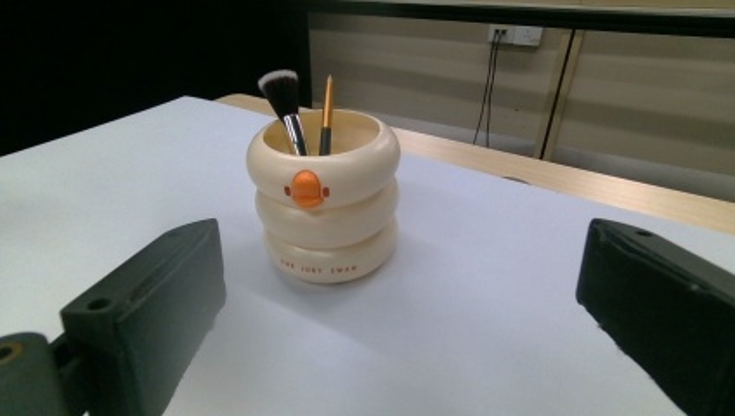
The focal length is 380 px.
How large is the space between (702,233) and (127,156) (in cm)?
58.8

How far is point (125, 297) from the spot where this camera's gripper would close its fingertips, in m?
0.07

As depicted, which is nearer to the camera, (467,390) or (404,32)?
(467,390)

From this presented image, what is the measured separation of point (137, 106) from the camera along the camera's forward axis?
2.783ft

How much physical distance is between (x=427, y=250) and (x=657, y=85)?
4.272 feet

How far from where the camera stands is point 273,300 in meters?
0.26

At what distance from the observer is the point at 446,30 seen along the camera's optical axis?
1390 mm

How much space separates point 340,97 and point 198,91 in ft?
2.81

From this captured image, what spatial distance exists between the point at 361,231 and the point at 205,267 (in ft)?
0.55

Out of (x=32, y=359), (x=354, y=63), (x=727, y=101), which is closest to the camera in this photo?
(x=32, y=359)

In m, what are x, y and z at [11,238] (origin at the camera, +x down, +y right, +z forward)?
(0.027, -0.307, 0.322)

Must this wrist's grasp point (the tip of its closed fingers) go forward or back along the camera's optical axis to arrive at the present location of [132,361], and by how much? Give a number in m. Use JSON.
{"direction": "back", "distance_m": 0.053}

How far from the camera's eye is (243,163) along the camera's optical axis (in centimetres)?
42.8

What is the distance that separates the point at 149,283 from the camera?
0.212 feet

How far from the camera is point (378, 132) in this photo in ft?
0.85

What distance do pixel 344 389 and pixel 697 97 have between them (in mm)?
1450

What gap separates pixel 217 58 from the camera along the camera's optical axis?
1.03 m

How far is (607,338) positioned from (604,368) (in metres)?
0.02

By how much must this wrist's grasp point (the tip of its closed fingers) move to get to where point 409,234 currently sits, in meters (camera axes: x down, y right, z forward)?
(0.017, 0.027, 0.202)

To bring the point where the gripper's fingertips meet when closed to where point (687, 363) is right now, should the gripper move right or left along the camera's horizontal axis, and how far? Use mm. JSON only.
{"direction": "right", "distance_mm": 46}

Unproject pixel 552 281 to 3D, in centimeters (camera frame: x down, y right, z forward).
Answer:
(5.3, 13.2, 26.6)

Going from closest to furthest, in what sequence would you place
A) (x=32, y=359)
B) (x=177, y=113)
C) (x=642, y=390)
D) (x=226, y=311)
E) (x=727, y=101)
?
(x=32, y=359), (x=642, y=390), (x=226, y=311), (x=177, y=113), (x=727, y=101)

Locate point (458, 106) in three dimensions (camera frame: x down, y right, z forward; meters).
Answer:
(-0.402, 0.367, 1.507)

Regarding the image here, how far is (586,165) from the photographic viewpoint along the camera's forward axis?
139.7cm

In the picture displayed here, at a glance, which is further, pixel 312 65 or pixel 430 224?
pixel 312 65

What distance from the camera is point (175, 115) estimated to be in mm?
559

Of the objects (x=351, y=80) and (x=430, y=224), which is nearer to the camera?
(x=430, y=224)
